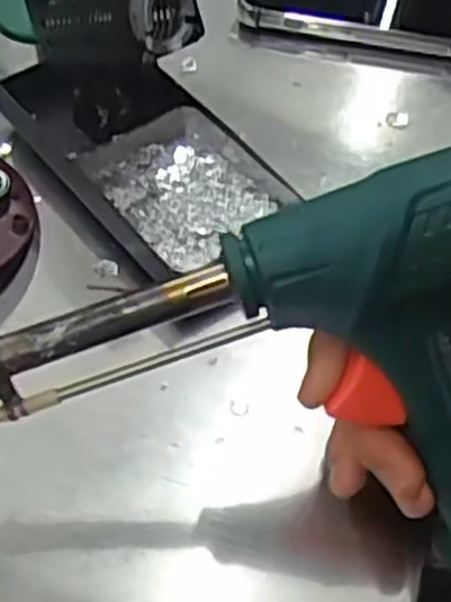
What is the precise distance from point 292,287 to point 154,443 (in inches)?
4.65

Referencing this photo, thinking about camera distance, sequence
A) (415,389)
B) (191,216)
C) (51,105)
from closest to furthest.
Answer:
(415,389) → (191,216) → (51,105)

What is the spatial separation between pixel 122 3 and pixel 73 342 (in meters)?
0.15

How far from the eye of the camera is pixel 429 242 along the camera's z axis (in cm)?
23.4

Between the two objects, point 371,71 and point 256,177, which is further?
point 371,71

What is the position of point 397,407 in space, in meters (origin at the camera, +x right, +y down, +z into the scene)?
(0.055, 0.035, 0.267)

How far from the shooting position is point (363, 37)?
496 mm

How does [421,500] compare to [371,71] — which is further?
[371,71]

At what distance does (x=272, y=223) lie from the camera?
0.24 meters

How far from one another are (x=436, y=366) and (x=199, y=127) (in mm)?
212

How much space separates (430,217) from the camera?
23.5cm

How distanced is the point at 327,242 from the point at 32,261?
202 mm

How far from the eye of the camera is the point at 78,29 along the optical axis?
369mm

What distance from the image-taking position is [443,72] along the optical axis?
1.623 ft

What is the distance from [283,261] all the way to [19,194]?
0.21 meters

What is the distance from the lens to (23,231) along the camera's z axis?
39.4 cm

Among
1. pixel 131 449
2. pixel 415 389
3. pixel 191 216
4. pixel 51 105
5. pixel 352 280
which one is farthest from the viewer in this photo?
pixel 51 105

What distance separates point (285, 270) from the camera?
23.9 centimetres

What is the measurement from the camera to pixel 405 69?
49.8cm

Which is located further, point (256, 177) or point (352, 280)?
point (256, 177)

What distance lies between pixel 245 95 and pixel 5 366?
329 mm

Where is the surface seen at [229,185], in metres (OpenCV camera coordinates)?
(0.002, -0.055, 0.405)

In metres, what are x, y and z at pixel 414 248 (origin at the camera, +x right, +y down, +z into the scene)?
(0.052, -0.014, 0.235)
